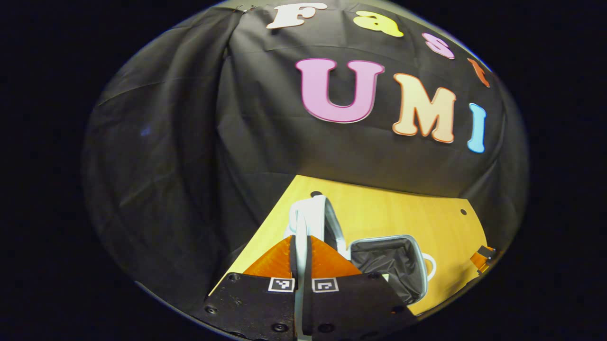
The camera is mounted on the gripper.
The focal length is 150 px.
[INFO] sensor-to-spot at column 225, row 199 distance (millimeters): 787
[INFO] the spot at column 376, row 67 depth (millimeters): 386
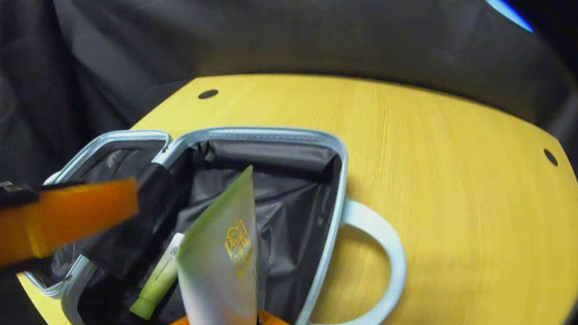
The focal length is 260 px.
[INFO] sensor-to-spot at column 173, row 57 distance (millimeters): 660
[INFO] the spot at column 65, row 49 depth (millimeters): 528
